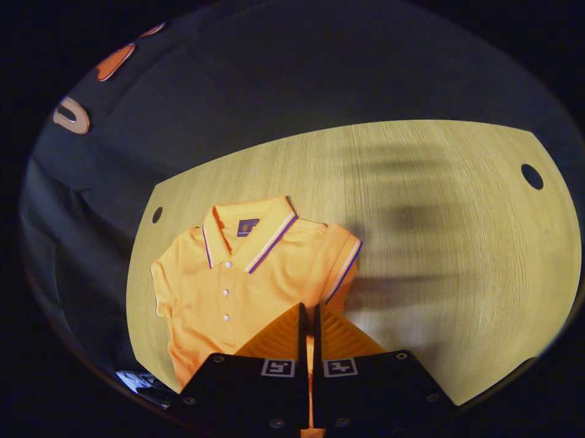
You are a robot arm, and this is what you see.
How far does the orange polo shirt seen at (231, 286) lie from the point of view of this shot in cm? 23.2 cm
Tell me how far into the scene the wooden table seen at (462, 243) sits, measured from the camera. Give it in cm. 14.7 cm
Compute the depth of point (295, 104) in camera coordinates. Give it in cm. 25.4 cm
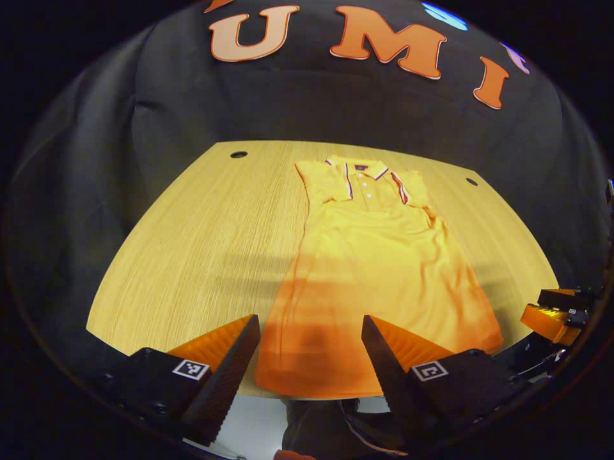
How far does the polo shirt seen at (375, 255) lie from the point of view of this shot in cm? 30.9 cm
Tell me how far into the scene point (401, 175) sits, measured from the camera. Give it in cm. 50.1 cm
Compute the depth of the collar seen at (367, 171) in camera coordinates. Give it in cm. 50.6 cm
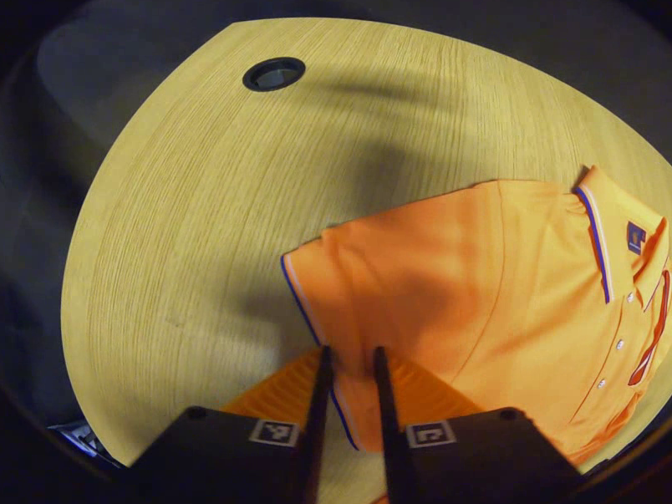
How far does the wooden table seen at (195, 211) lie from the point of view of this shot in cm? 16.2 cm
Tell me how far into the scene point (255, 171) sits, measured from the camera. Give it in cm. 16.4 cm
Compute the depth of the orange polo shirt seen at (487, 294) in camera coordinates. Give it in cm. 14.5 cm
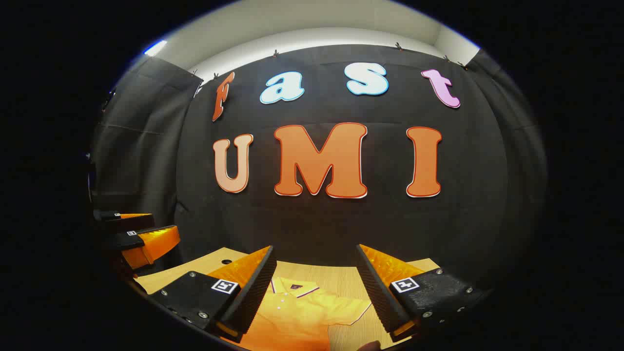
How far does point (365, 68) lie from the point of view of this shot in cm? 49.0 cm
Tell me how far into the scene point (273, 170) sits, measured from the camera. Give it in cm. 60.7 cm
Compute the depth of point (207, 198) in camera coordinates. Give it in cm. 67.5 cm
